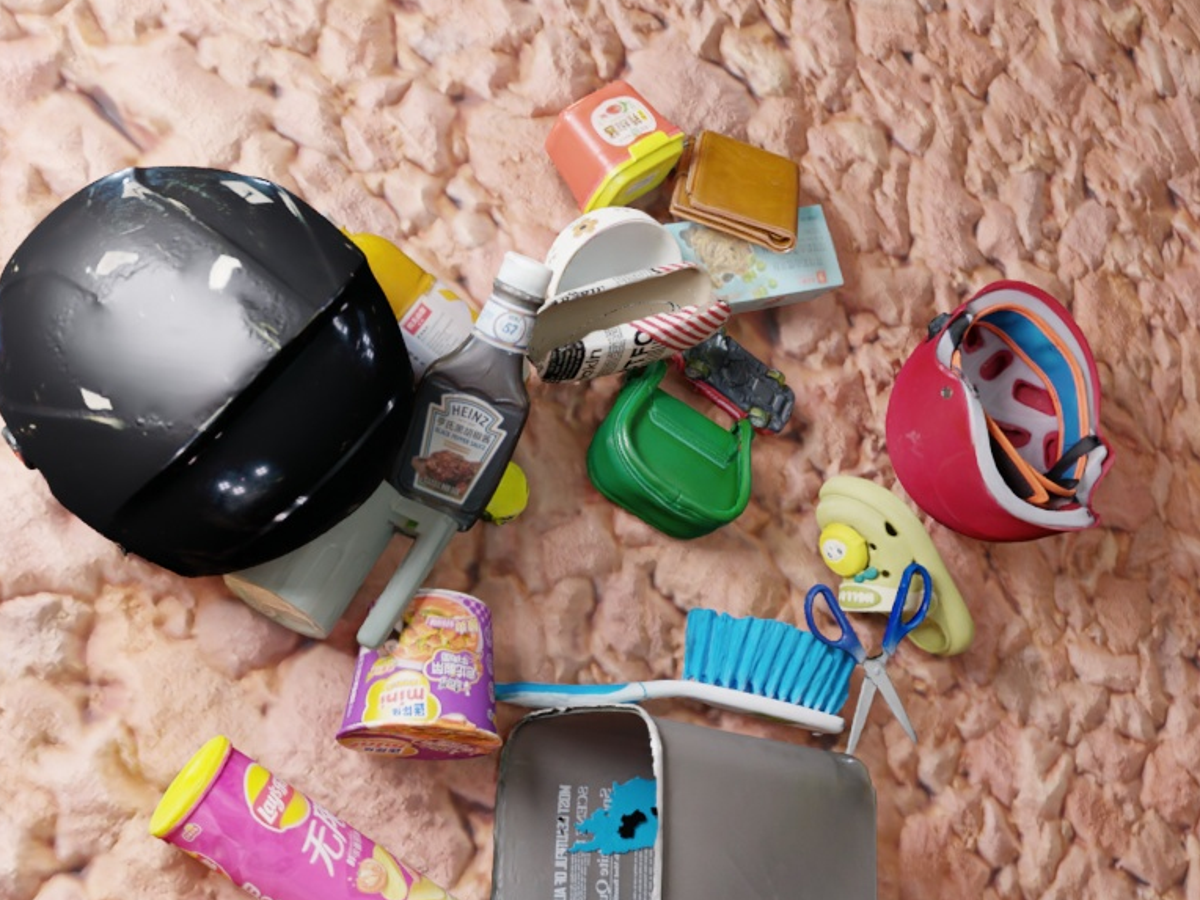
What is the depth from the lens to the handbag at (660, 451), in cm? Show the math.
Edges: (606, 414), (748, 502)
Actual size across the line of sight ≈ 13.2 cm
Size in the image = √((748 - 606)² + (502 - 414)²) = 167 px
Focal length ≈ 1440 px
Distance = focal length · actual size / size in the image = 1440 · 13.2 / 167 = 113.8 cm
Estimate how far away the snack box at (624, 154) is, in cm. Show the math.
Edges: (573, 198), (683, 133)
Actual size across the line of sight ≈ 10.3 cm
Size in the image = √((683 - 573)² + (198 - 133)²) = 128 px
Distance = focal length · actual size / size in the image = 1440 · 10.3 / 128 = 115.9 cm
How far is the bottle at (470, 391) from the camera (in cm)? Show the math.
Edges: (520, 254), (433, 511)
Actual size across the line of sight ≈ 18.9 cm
Size in the image = √((520 - 433)² + (511 - 254)²) = 271 px
Distance = focal length · actual size / size in the image = 1440 · 18.9 / 271 = 100.4 cm
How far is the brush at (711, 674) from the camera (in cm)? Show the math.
Edges: (495, 686), (844, 718)
Actual size across the line of sight ≈ 27.1 cm
Size in the image = √((844 - 495)² + (718 - 686)²) = 350 px
Distance = focal length · actual size / size in the image = 1440 · 27.1 / 350 = 111.5 cm
